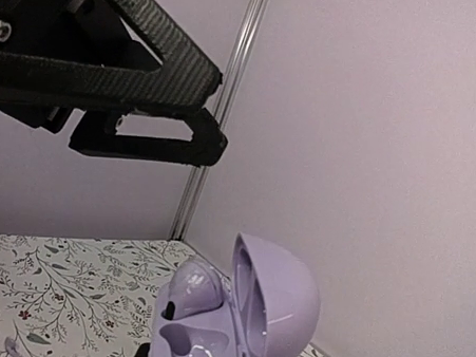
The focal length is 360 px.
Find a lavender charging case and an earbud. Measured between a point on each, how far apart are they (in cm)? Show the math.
Lavender charging case: at (264, 325), depth ≈ 7.2 cm
Earbud: at (195, 286), depth ≈ 8.6 cm
Gap in the image plane ≈ 1.6 cm
Depth gap = 8.6 − 7.2 = 1.4 cm
Total distance = √(gap in the image plane² + depth gap²) = √(1.6² + 1.4²) = 2.1 cm
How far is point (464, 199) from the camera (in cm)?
45.4
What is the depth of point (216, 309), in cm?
8.4
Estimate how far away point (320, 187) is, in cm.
66.7
